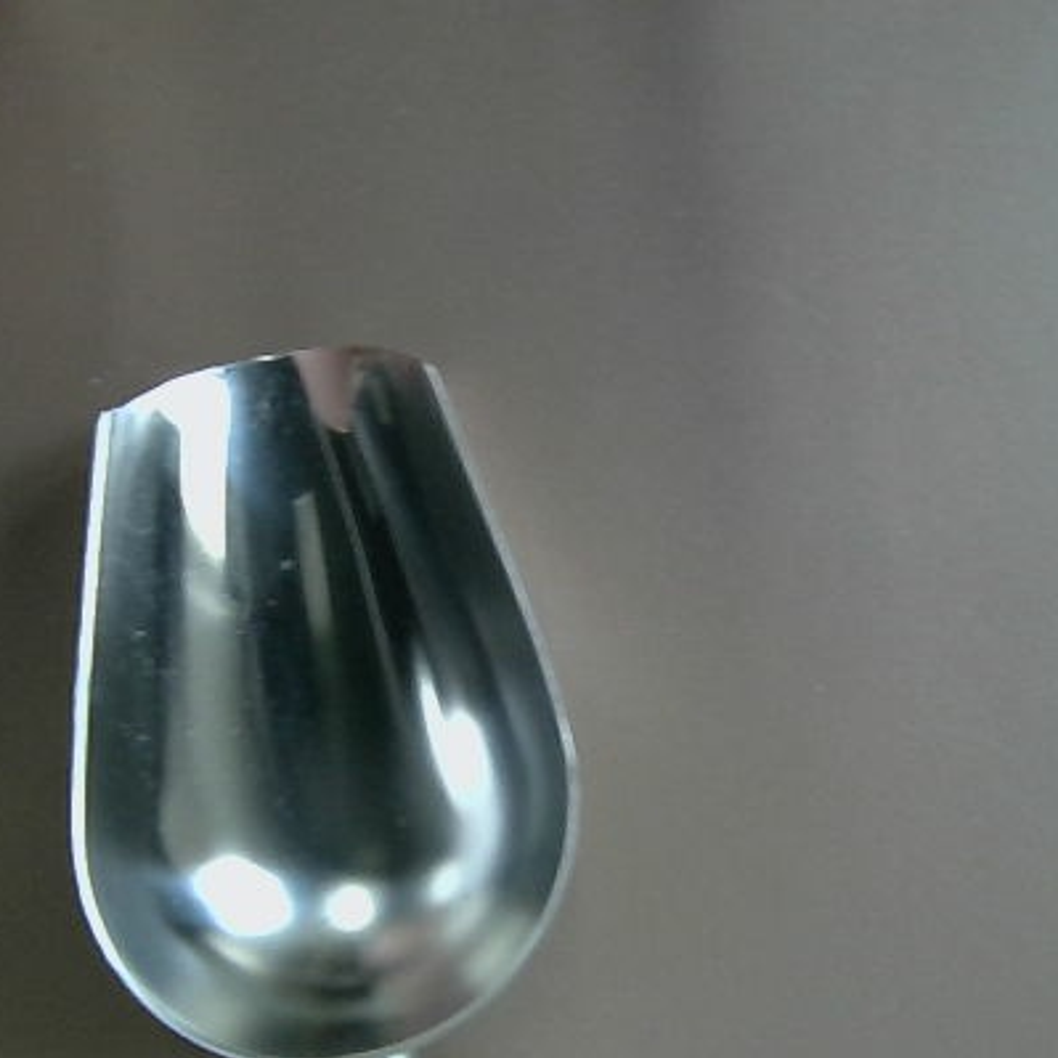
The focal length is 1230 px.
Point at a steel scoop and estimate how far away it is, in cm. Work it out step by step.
Position in the image: (324, 757)
Endpoints: (75, 802), (571, 816)
Span in the image = √((571 - 75)² + (816 - 802)²) = 496 px
Actual span ≈ 9.7 cm
Depth = focal length × actual span / span in the image = 1230 × 9.7 / 496 = 24.1 cm
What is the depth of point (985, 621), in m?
0.274
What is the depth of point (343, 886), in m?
0.248
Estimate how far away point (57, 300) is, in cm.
26.8
